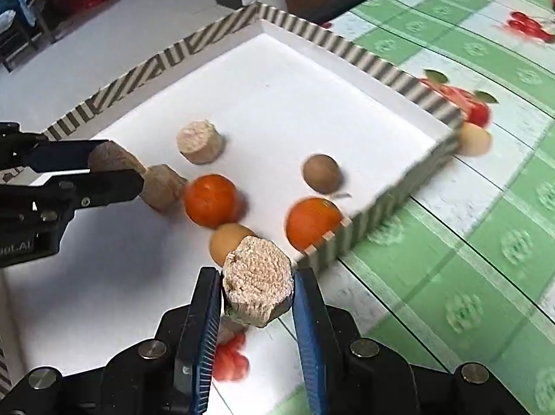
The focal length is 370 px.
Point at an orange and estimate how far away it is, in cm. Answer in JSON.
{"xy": [313, 216], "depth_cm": 18.3}
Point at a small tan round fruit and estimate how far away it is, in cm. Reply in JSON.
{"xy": [320, 171], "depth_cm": 21.0}
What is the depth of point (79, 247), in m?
0.24
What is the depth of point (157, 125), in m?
0.30
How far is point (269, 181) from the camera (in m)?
0.24
